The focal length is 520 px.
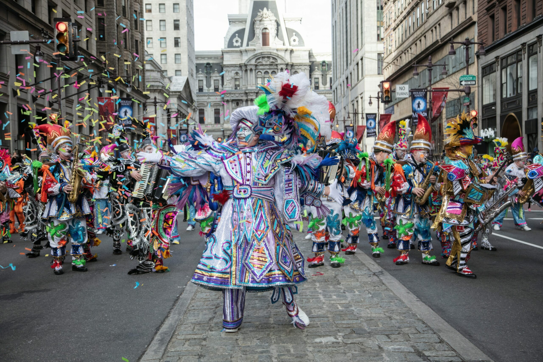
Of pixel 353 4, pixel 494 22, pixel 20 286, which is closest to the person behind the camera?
pixel 20 286

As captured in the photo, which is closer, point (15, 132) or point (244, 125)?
point (244, 125)

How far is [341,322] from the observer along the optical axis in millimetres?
5250

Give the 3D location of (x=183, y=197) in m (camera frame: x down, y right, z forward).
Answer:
(0.18, -0.92, 5.44)

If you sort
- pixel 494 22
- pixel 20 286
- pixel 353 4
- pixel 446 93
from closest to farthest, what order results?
pixel 20 286, pixel 446 93, pixel 494 22, pixel 353 4

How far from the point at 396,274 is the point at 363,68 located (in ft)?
197

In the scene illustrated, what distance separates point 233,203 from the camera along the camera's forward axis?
5.09 metres

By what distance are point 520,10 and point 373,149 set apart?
23825 millimetres

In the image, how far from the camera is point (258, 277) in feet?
15.6

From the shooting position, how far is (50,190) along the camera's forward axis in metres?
8.15

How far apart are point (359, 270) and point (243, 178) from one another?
11.8 feet

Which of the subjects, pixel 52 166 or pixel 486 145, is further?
pixel 486 145

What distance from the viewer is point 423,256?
28.6ft

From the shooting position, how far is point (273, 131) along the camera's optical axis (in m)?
5.14

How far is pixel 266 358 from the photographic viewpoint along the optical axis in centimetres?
430

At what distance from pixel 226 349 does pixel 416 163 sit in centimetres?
532

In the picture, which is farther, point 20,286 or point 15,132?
point 15,132

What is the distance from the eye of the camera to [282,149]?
5.21m

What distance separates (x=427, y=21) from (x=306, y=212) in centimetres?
3643

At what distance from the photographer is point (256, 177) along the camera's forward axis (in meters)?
5.04

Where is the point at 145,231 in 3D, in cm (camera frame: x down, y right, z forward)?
(79, -197, 816)

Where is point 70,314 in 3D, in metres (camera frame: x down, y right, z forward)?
(1.52, -2.29, 5.95)

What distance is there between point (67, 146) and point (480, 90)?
100ft
